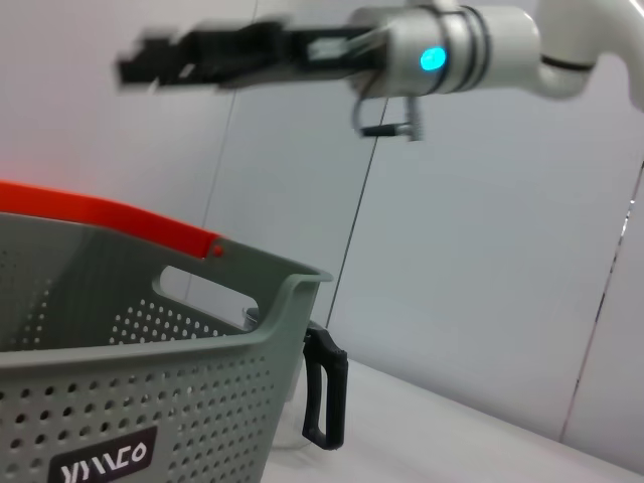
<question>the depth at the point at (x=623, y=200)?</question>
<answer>It's 0.845 m away.</answer>
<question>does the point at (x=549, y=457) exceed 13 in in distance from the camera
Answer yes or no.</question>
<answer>Yes</answer>
